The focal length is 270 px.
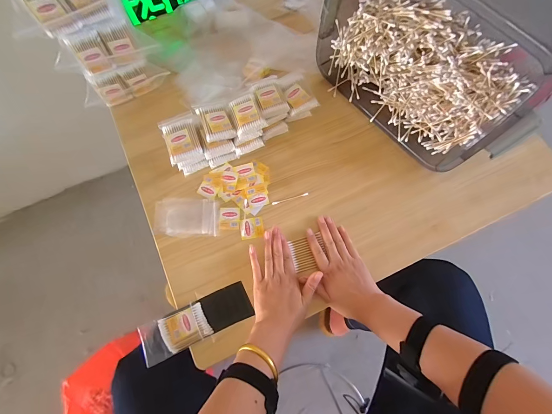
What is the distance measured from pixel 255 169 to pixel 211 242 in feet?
0.546

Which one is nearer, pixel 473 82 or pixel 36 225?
pixel 473 82

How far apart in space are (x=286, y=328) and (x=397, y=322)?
0.514ft

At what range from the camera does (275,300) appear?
430 mm

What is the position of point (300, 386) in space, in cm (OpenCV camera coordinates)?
(7.9, 56.8, 85.8)

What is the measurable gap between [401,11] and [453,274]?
0.480m

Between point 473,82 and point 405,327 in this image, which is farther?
point 473,82

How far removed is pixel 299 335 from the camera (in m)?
0.895

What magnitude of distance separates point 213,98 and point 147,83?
5.83 inches

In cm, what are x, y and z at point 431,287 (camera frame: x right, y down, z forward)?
(28.4, 14.8, 49.5)

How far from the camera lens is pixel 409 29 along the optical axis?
0.491 meters

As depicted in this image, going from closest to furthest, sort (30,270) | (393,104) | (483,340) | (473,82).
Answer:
(483,340) < (473,82) < (393,104) < (30,270)

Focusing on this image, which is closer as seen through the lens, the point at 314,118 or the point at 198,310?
the point at 198,310

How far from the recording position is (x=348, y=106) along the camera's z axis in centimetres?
56.6

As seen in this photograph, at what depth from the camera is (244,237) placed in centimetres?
50.2

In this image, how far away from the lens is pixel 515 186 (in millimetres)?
524

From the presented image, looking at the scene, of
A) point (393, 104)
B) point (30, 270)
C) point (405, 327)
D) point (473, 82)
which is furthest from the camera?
point (30, 270)

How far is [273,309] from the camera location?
1.376 ft

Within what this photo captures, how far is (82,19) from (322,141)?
46.9cm

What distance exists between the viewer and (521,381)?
25.4cm

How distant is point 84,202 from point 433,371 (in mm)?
1251

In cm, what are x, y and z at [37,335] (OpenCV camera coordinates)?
(-78.9, 42.7, 89.9)

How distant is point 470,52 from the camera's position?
0.473 meters
